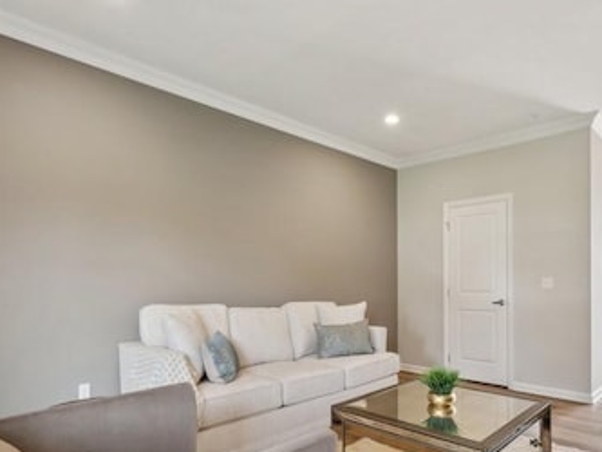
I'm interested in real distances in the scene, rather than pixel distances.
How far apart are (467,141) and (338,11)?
261cm

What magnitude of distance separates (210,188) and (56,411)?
2423 mm

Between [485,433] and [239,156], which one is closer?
[485,433]

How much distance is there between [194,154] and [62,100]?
3.02ft

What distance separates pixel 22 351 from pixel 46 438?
154 centimetres

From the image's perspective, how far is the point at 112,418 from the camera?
1459 mm

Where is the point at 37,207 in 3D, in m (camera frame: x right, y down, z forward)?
(-1.60, -0.08, 2.83)

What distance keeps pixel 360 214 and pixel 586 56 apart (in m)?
2.60

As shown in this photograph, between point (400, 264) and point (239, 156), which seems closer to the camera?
point (239, 156)

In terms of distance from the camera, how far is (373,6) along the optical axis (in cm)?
255

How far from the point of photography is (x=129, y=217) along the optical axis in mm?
3190

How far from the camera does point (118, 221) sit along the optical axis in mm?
3134

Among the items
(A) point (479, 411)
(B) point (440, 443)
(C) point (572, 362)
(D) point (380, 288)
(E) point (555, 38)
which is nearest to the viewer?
(B) point (440, 443)

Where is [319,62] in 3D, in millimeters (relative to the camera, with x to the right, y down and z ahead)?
(160, -1120, 3191)

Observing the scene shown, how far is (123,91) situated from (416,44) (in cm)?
207

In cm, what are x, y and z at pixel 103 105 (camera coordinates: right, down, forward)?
(-132, -78, 321)

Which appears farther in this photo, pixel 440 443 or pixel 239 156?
pixel 239 156

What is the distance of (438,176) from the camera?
5.00 m

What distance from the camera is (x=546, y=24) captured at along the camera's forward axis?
2.59 metres

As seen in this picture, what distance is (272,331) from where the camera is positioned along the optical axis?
11.2 feet

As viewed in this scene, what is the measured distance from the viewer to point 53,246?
2843 millimetres

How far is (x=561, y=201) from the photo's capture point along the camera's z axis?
3884 millimetres

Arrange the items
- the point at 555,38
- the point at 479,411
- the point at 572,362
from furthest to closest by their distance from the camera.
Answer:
the point at 572,362 → the point at 555,38 → the point at 479,411
